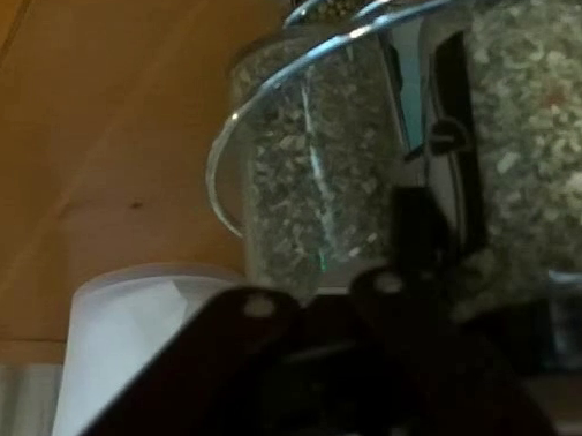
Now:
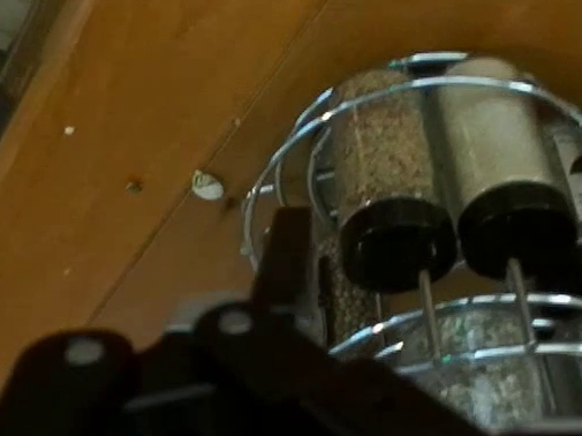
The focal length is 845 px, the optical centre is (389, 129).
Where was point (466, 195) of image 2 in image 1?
out of view
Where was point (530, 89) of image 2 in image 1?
out of view
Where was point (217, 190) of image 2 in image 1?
out of view
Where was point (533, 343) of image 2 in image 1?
out of view
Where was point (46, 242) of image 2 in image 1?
out of view
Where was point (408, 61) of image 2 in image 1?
out of view
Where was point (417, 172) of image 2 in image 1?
out of view
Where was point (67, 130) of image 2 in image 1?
out of view
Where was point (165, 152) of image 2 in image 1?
out of view
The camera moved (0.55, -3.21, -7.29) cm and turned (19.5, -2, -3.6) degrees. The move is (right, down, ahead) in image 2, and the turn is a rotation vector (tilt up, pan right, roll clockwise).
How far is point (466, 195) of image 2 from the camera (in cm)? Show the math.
Same point in image 1: out of view, so can't triangulate
Depth by eye ≈ 31.3 cm
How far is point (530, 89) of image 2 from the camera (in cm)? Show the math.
Same point in image 1: out of view, so can't triangulate
Depth by eye ≈ 34.4 cm
